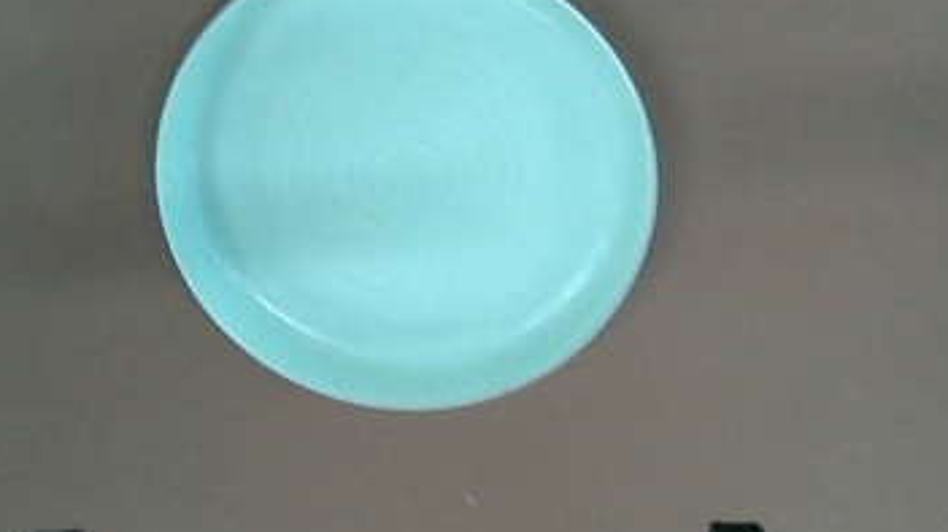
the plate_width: 18.8 cm.
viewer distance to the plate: 39.7 cm.
